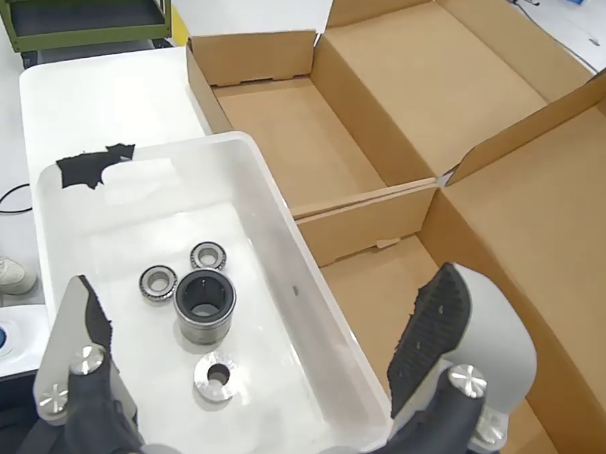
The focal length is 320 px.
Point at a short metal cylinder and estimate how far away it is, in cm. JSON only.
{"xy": [203, 293], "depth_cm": 29.0}
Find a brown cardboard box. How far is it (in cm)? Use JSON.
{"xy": [580, 204], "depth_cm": 30.2}
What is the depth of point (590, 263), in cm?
28.8
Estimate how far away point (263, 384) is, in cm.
30.4
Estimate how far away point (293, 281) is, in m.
0.30
